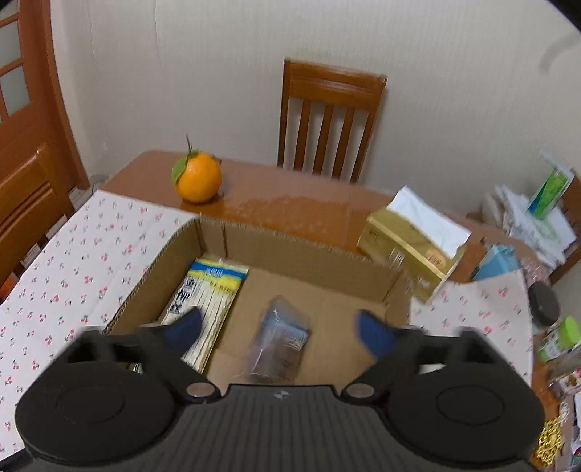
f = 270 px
Query: Depth reading at the corrugated cardboard box at (301,251)? No need to be exact.
Result: 29 centimetres.
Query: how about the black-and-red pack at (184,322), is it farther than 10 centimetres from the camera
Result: No black-and-red pack visible.
Query: Camera distance of the surface at (81,194)? No need to be exact.
Result: 158 centimetres.
